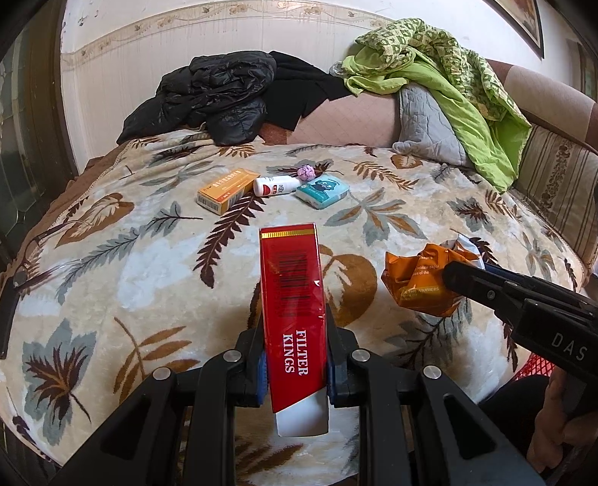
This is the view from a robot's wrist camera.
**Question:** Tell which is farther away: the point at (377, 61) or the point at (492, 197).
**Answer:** the point at (377, 61)

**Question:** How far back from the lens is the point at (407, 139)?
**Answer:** around 0.660 metres

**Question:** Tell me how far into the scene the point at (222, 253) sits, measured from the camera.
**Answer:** around 0.258 metres

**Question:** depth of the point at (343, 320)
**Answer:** around 0.197 metres

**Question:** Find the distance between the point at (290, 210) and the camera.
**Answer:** around 0.346 metres

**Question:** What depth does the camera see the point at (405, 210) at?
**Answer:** around 0.368 metres

